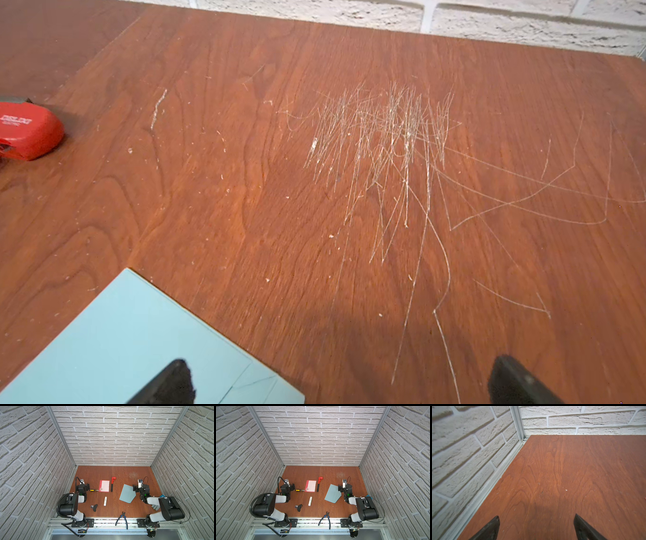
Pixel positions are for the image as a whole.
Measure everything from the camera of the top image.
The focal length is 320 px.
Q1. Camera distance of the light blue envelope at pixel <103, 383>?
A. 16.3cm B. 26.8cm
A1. A

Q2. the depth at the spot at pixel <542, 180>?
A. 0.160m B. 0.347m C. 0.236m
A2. C

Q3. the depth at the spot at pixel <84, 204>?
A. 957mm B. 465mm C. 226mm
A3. C

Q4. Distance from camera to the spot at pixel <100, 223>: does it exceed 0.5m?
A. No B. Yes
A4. A

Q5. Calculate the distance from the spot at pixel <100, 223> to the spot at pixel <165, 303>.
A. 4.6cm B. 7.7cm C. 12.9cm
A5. B

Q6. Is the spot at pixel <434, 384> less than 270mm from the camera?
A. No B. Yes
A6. B

